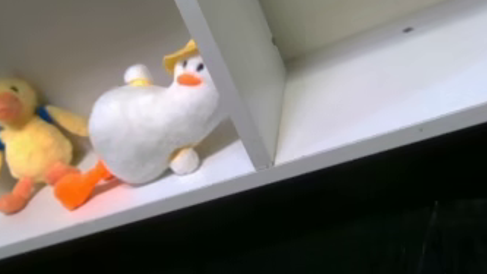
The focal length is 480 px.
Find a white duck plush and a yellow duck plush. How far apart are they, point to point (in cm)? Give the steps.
White duck plush: at (151, 120), depth ≈ 34.7 cm
Yellow duck plush: at (31, 144), depth ≈ 46.7 cm
Offset in the image plane ≈ 13.2 cm
Depth offset = 46.7 - 34.7 = 12.0 cm
Straight-line distance = sqrt(offset in the image plane^2 + depth offset^2) = sqrt(13.2^2 + 12.0^2) = 17.8 cm
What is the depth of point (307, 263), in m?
0.36
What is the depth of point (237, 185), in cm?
32.9
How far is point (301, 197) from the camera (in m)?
0.43
